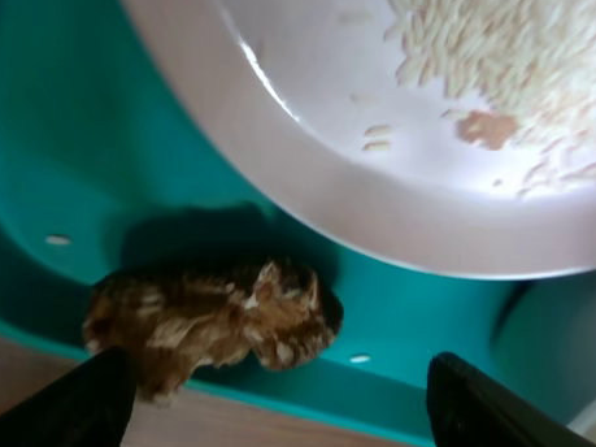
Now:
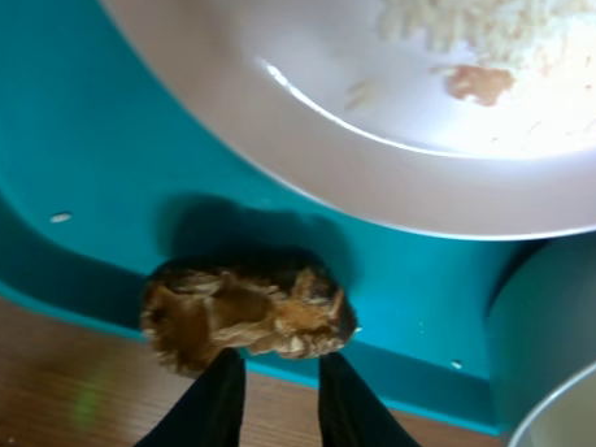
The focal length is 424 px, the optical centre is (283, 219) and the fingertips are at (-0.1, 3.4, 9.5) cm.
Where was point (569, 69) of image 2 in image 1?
[567, 118]
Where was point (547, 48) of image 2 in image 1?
[549, 98]
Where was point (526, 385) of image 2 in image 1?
[551, 407]
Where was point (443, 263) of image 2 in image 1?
[444, 300]
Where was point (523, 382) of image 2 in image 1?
[547, 405]
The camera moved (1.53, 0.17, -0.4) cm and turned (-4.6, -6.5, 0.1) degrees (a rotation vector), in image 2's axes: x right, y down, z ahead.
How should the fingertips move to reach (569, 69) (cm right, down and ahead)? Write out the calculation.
Same point in image 1: (567, 118)
Lens distortion: small
Corrected for the turn = (567, 118) rotated by (4.6, 6.5, -0.1) degrees = (651, 70)
Disparity in x = 651 − 569 = 82 px
Pixels from centre = 651 − 283 = 368 px
Depth = (focal length × move right − pixels from centre × move ahead) ÷ disparity = (424 × 1.53 − 368 × (-0.4)) ÷ 82 = (648.72 − (-147.2)) ÷ 82 = 795.92 ÷ 82 = 9.7 cm
Right of the camera = (x − centre x) × depth ÷ focal length = (569 − 283) × 9.7 ÷ 424 = 6.5 cm
Down from the camera = (y − centre y) × depth ÷ focal length = (69 − 219) × 9.7 ÷ 424 = -3.4 cm
From the fingertips = (right, down, depth) − fingertips = (6.5, -3.4, 9.7) − (-0.1, 3.4, 9.5) = (6.6, -6.8, 0.2) cm
Would the fingertips close on that exact spot? no
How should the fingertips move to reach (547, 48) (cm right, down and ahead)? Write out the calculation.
Same point in image 1: (549, 98)
Lens distortion: small
Corrected for the turn = (549, 98) rotated by (4.6, 6.5, -0.1) degrees = (630, 47)
Disparity in x = 630 − 547 = 83 px
Pixels from centre = 630 − 283 = 347 px
Depth = (focal length × move right − pixels from centre × move ahead) ÷ disparity = (424 × 1.53 − 347 × (-0.4)) ÷ 83 = (648.72 − (-138.8)) ÷ 83 = 787.52 ÷ 83 = 9.5 cm
Right of the camera = (x − centre x) × depth ÷ focal length = (547 − 283) × 9.5 ÷ 424 = 5.9 cm
Down from the camera = (y − centre y) × depth ÷ focal length = (48 − 219) × 9.5 ÷ 424 = -3.8 cm
From the fingertips = (right, down, depth) − fingertips = (5.9, -3.8, 9.5) − (-0.1, 3.4, 9.5) = (6.0, -7.2, 0.0) cm
Would the fingertips close on that exact spot? no
